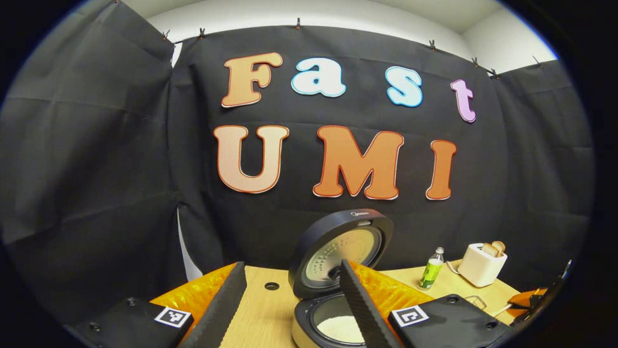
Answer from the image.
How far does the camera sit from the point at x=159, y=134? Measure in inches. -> It's 29.6 inches away.
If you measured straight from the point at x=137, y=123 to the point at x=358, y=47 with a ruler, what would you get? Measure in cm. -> approx 104.0 centimetres
